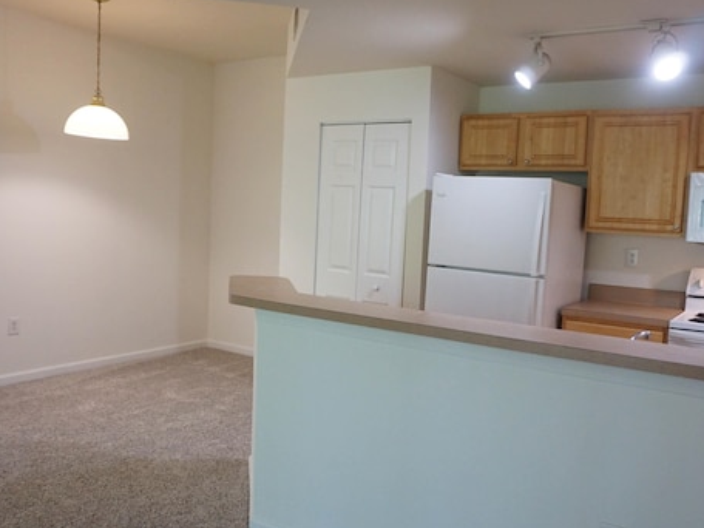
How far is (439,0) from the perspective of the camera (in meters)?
2.77

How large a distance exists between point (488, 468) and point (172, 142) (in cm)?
436

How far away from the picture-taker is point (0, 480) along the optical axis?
3.06m

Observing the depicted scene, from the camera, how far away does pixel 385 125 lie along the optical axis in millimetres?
4187

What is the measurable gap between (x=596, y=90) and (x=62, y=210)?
3872 mm

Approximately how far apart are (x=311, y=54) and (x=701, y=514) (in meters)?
3.22

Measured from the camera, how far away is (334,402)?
234 cm

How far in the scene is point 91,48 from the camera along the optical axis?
15.9 feet

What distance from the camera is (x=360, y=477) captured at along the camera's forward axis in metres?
2.28

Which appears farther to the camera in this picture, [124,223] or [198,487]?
[124,223]

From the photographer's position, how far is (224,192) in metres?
5.75

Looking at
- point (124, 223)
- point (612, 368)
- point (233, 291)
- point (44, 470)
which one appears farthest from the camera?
point (124, 223)

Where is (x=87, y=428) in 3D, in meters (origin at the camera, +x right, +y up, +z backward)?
(-1.54, -0.96, -3.77)

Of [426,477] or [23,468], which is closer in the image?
[426,477]

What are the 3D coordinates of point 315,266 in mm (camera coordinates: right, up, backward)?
(-260, -18, -4602)

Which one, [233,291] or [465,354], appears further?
[233,291]

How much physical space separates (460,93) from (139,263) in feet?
9.71

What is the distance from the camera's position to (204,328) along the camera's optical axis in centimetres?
593

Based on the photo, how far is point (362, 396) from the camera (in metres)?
2.26

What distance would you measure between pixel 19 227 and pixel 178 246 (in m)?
1.34

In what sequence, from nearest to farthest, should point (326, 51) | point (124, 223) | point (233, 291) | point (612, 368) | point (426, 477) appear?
point (612, 368), point (426, 477), point (233, 291), point (326, 51), point (124, 223)

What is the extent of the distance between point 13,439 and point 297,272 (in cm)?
206

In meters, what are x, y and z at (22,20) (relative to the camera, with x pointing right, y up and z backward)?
(-2.24, 1.66, -4.45)
